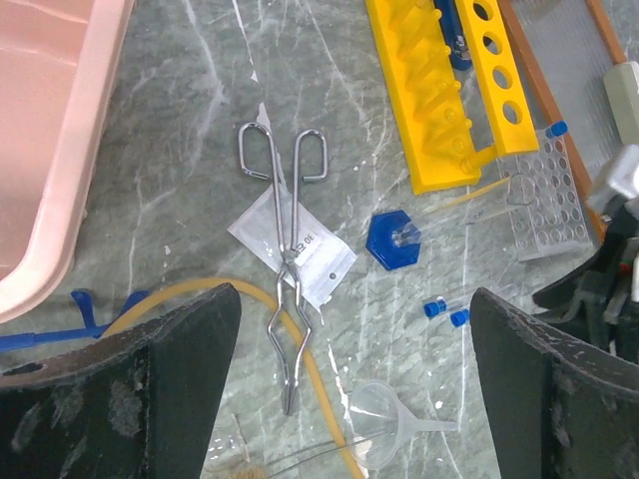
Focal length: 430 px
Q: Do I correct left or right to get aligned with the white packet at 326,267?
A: left
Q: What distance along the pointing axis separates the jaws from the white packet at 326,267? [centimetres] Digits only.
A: 13.2
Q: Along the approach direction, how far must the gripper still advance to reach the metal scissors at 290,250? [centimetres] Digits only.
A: 13.6
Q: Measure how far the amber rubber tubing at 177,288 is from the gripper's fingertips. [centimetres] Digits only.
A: 19.1
